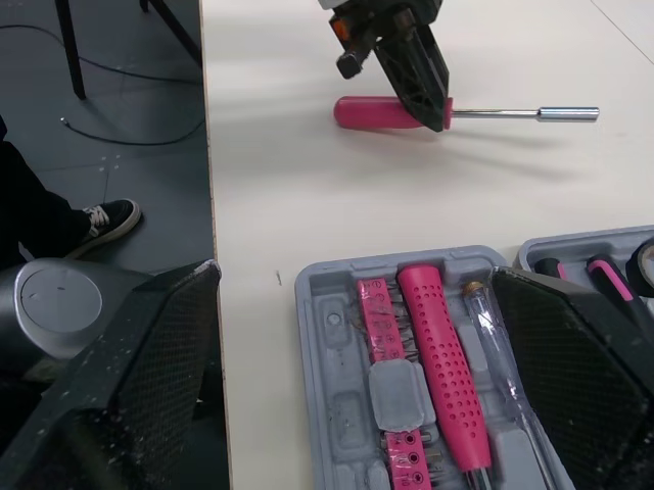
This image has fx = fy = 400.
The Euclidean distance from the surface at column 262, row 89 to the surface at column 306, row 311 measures 20.9 cm.
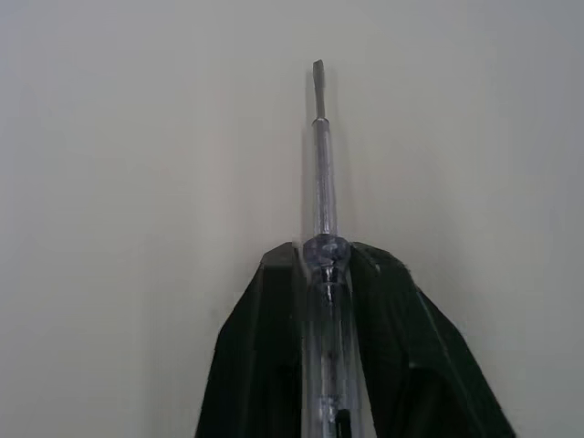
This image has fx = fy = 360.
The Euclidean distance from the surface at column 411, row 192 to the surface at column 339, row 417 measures 6.3 cm.
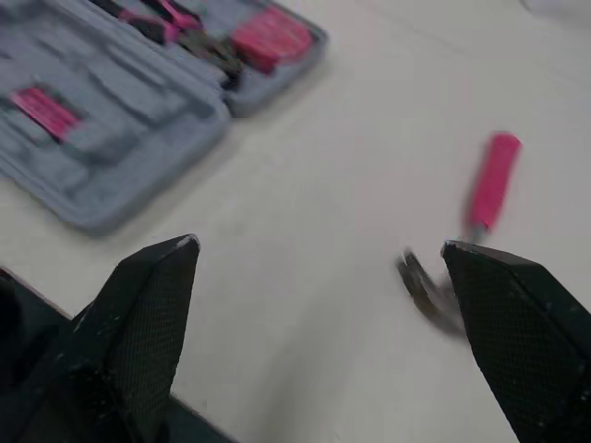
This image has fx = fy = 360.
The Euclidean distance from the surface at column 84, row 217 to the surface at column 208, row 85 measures 11.7 cm.
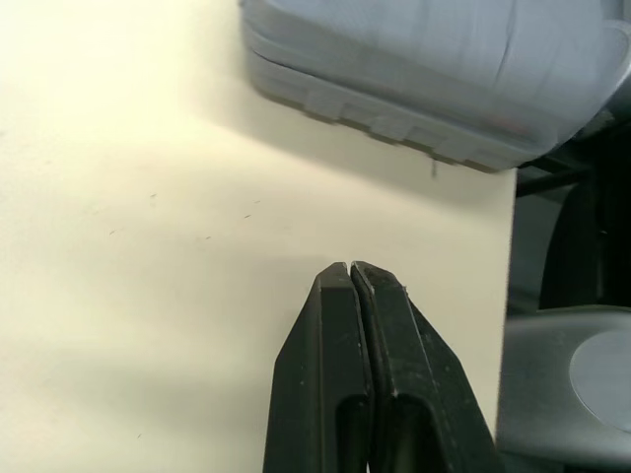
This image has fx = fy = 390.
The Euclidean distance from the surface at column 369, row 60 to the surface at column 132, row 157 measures 7.6 cm.
